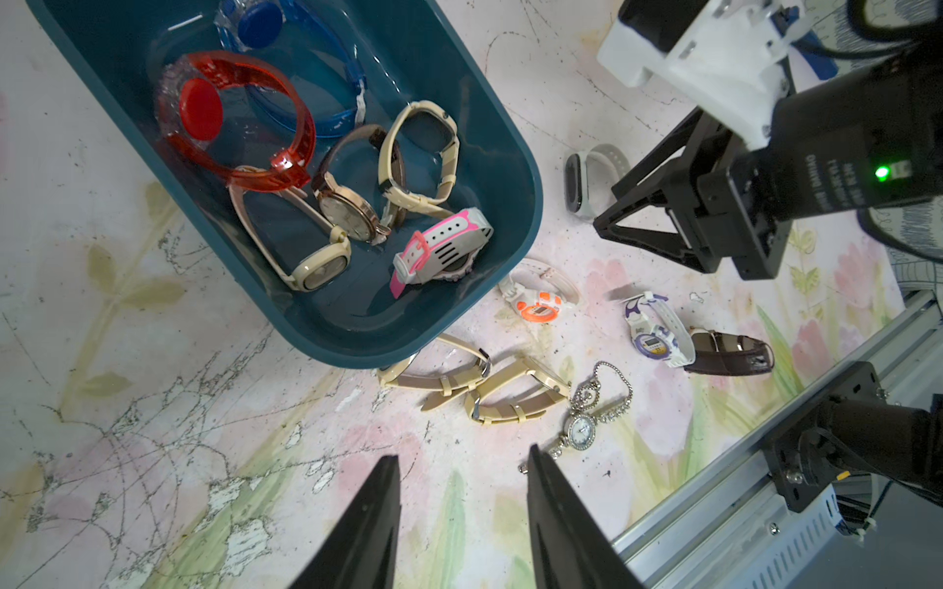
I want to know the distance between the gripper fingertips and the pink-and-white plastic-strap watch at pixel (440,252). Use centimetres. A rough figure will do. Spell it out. Thirteen centimetres.
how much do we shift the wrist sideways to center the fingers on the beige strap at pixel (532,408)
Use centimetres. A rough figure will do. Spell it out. Right by five centimetres.
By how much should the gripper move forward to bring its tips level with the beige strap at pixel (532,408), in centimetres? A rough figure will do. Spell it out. Eleven centimetres.
